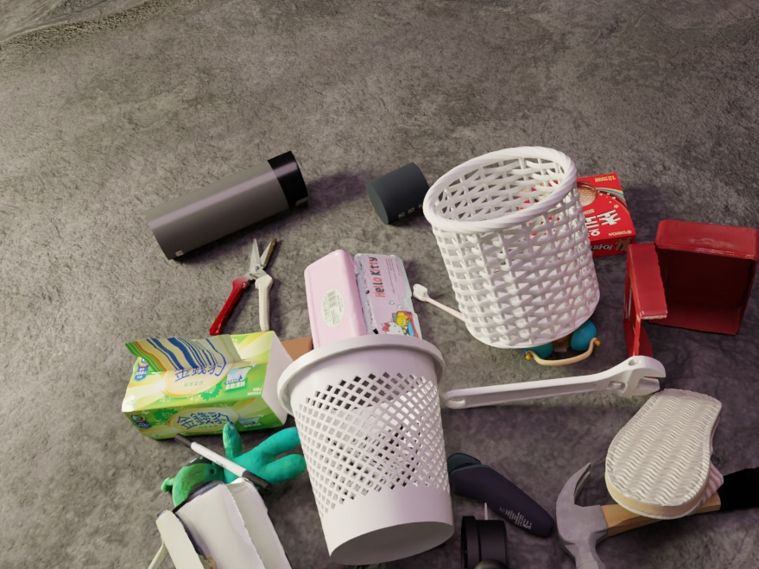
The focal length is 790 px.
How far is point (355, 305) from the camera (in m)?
1.056
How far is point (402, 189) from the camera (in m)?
1.198
